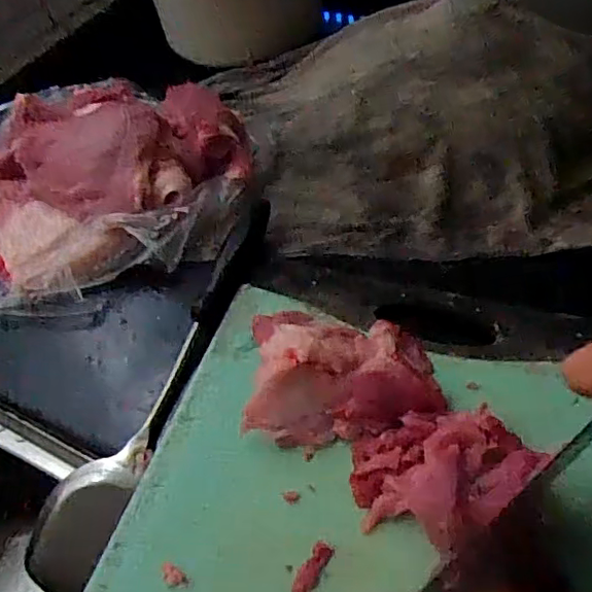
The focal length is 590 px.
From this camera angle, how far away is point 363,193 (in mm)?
510

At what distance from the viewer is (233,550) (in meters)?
0.34

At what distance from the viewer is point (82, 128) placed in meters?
0.50

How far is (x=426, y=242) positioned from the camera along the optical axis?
0.48 meters

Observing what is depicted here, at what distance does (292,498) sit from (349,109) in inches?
13.47

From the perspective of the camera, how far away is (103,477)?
38.7 cm

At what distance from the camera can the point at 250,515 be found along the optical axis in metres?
0.35

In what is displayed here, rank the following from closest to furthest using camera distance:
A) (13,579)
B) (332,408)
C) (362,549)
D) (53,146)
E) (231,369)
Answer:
1. (362,549)
2. (332,408)
3. (231,369)
4. (53,146)
5. (13,579)

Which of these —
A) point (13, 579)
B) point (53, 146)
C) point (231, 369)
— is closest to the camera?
point (231, 369)

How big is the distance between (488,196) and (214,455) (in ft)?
0.98

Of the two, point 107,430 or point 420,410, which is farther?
point 107,430

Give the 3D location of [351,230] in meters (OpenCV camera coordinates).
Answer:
(0.047, -0.055, 0.496)

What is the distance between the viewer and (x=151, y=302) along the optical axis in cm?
47.0

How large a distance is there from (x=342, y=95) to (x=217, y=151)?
0.13m

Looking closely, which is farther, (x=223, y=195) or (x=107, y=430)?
(x=223, y=195)

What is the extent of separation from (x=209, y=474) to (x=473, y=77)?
0.39 m

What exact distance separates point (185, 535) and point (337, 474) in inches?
3.79

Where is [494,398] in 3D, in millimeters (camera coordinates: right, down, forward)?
(128, 66, 379)

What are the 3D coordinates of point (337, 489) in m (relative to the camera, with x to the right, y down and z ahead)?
(0.025, 0.117, 0.357)

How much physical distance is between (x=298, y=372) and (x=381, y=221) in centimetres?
18.1

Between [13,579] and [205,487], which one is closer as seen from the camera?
[205,487]

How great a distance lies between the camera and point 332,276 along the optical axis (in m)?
0.46

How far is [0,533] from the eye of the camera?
57.9cm
